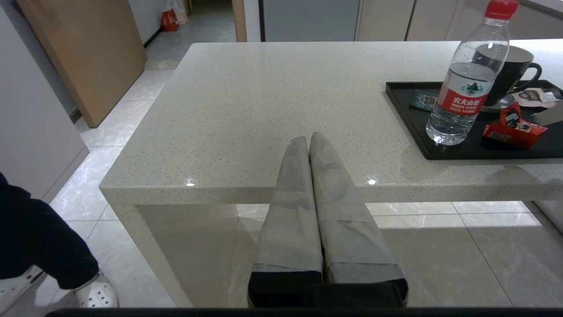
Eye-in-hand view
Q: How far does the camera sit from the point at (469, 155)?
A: That's 0.47 m.
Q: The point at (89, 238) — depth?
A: Somewhere near 1.51 m.
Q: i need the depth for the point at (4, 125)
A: Roughly 1.40 m from the viewpoint.
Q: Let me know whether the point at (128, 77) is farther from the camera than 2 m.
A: Yes
